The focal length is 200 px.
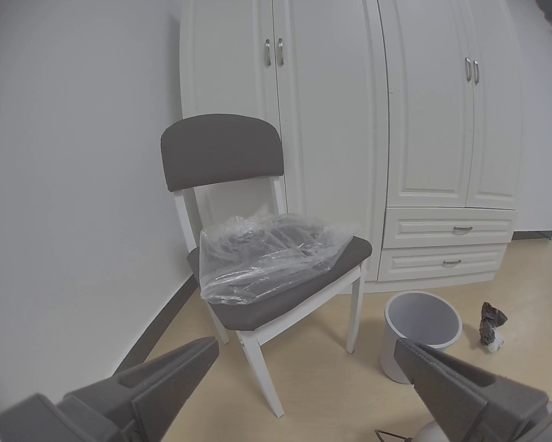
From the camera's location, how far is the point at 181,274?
0.997m

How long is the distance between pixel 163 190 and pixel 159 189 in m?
0.030

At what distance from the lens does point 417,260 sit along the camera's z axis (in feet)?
2.457

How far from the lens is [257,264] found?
0.994 ft

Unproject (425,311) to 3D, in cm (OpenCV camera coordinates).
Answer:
(48.1, 28.8, 47.7)

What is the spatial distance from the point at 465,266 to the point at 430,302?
0.537 m

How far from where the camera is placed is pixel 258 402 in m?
0.446

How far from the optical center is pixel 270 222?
0.556m

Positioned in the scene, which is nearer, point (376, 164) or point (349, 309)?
point (376, 164)

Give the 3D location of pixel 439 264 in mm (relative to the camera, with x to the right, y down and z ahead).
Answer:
(790, 196, 729)

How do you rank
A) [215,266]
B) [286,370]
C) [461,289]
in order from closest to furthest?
1. [215,266]
2. [286,370]
3. [461,289]

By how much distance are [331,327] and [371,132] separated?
2.549ft

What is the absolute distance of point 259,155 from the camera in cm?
63.5

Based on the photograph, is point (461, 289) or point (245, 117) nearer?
point (245, 117)

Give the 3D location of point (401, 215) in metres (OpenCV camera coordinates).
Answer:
(0.505, -0.032, 0.698)

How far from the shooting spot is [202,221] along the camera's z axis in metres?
0.874

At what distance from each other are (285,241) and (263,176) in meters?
0.318

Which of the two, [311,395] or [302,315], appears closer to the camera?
[302,315]

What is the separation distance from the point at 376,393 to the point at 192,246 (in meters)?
0.721

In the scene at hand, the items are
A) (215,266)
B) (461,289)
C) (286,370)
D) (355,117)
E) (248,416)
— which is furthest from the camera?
(461,289)

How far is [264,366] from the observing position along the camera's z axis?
1.057 ft

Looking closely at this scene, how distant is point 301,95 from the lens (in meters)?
0.645

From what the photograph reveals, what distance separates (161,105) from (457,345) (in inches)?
67.49
